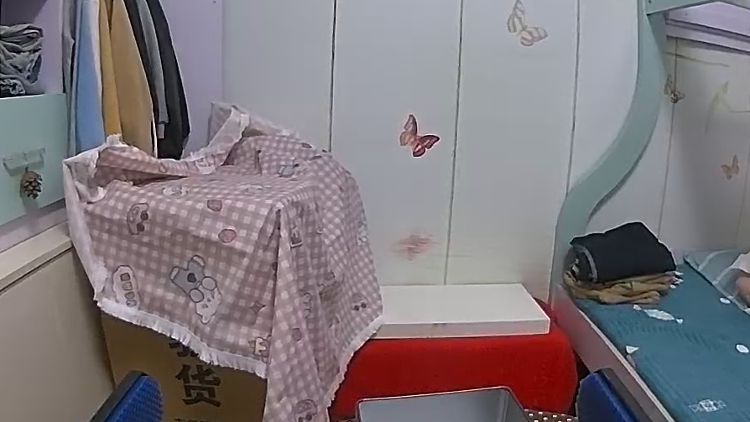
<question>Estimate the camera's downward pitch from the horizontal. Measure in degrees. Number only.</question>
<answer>12</answer>
